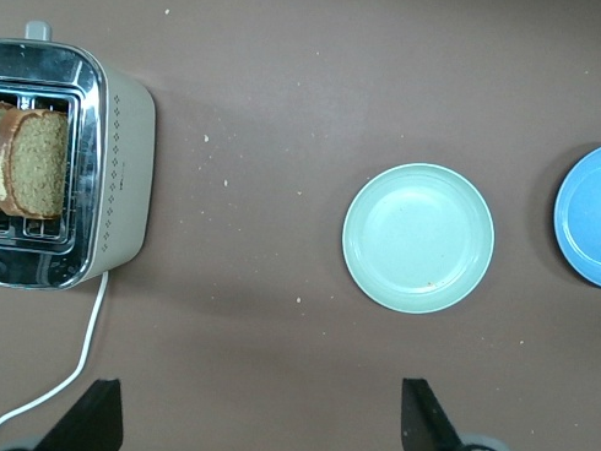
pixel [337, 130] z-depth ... 25 in
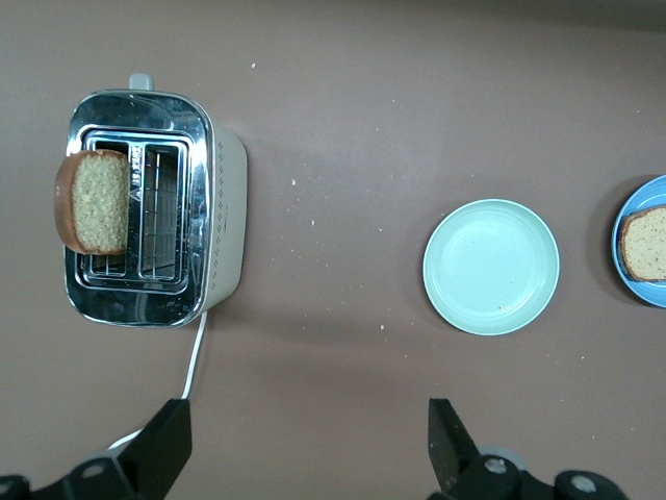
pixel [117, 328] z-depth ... 24 in
